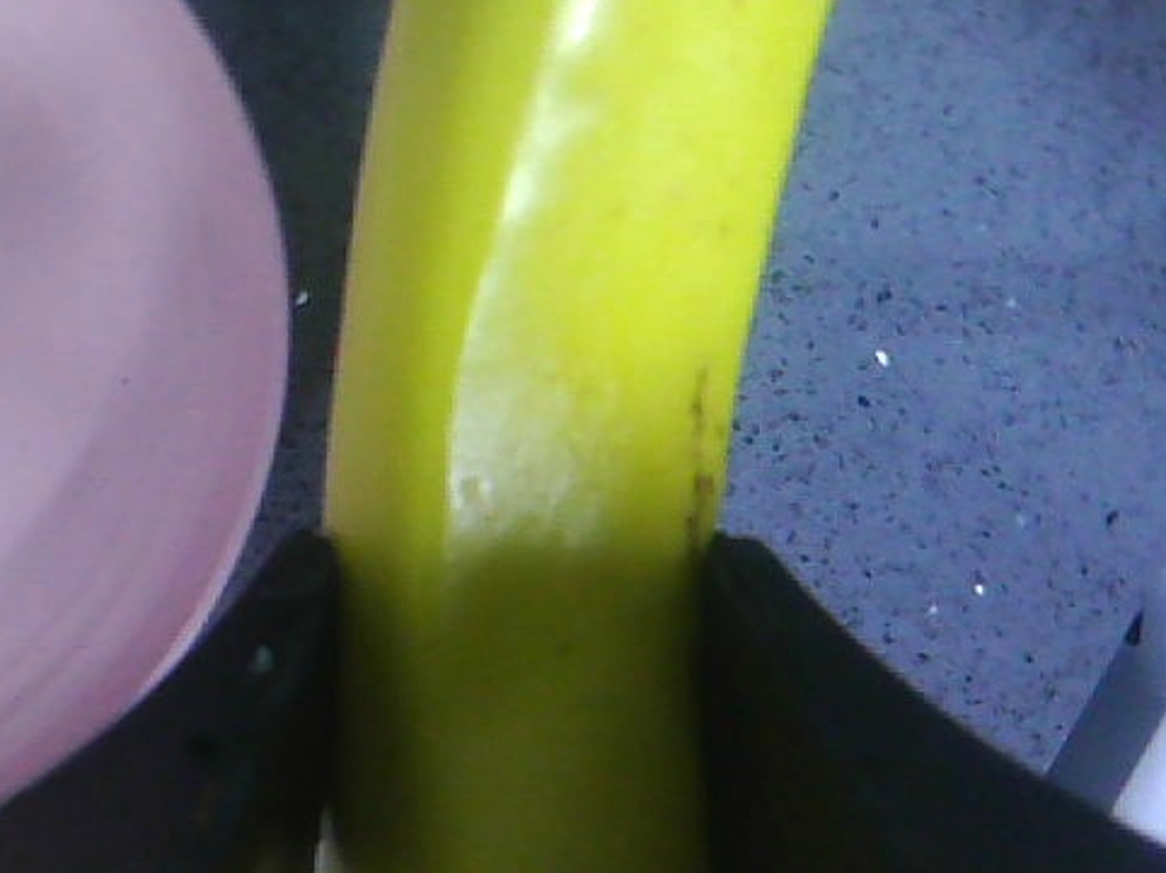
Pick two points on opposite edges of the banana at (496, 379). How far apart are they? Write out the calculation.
Real size: about 4.0 cm
Edge pixels: (341, 359), (732, 410)
Size in pixels = sqrt((732 - 341)^2 + (410 - 359)^2) = 394 px
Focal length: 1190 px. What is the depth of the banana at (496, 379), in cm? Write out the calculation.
Depth = focal length * real size / size in pixels = 1190 * 4.0 / 394 = 12.1 cm
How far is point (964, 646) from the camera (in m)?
0.281
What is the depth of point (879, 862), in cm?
6.3
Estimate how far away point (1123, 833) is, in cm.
6.9
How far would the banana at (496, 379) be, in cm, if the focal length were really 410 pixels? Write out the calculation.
Depth = focal length * real size / size in pixels = 410 * 4.0 / 394 = 4.2 cm
